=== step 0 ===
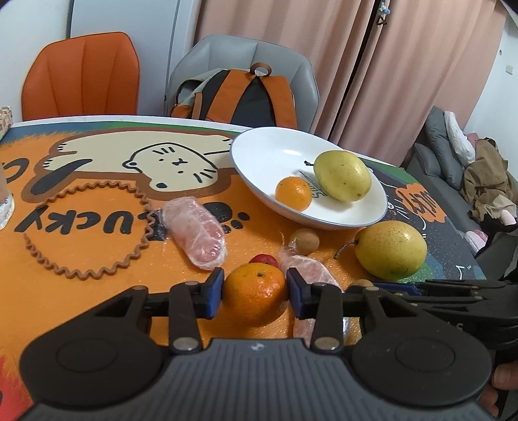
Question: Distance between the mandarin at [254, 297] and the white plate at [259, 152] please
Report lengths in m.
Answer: about 0.240 m

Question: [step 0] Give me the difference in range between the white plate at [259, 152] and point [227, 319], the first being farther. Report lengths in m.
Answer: about 0.155 m

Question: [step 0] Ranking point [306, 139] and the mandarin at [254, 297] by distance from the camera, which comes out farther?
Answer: point [306, 139]

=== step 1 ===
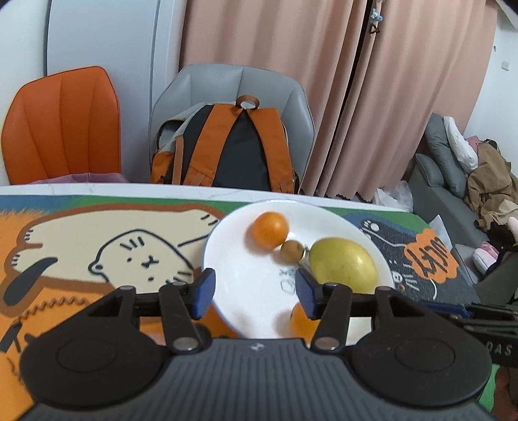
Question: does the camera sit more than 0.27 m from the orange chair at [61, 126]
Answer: yep

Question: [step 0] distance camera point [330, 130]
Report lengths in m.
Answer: about 1.553 m

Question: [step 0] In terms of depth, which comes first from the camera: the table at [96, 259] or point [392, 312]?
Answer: point [392, 312]

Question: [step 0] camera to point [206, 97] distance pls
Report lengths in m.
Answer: about 0.600 m

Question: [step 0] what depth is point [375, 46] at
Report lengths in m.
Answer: about 1.125 m

